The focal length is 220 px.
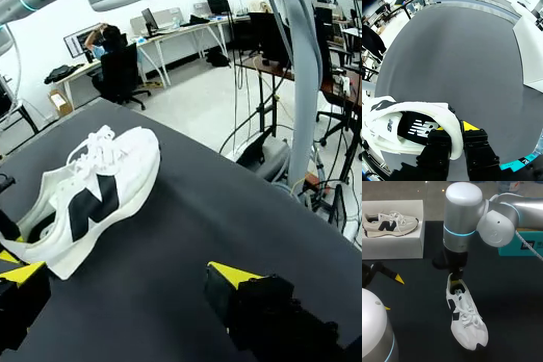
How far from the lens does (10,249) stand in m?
0.215

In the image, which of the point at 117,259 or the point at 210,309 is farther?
the point at 117,259

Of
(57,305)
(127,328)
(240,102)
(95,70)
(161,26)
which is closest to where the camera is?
(127,328)

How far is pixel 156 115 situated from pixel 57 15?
2.086 metres

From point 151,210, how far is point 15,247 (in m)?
0.269

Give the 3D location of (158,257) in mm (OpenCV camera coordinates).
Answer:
(-34, 130, 358)

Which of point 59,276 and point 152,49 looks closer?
point 59,276

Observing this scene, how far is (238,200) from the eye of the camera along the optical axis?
0.415 meters

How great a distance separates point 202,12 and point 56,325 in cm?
477.4

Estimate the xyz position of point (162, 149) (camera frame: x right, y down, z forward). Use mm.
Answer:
(-47, -84, 580)

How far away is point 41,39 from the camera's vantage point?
6.854 feet

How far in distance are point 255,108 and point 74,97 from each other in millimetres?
2470

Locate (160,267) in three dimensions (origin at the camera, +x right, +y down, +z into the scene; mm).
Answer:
(-29, 144, 344)

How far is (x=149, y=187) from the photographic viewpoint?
1.118 feet

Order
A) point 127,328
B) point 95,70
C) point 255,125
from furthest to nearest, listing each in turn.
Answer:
1. point 95,70
2. point 255,125
3. point 127,328

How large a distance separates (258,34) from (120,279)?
1.088 meters

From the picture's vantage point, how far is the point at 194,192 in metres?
0.450

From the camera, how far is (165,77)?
3064 mm

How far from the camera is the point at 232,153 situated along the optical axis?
3.990 ft

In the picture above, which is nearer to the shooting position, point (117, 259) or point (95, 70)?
point (117, 259)

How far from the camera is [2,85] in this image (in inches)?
70.78

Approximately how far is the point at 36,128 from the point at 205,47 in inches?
137.81

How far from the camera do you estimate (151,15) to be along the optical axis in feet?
8.088
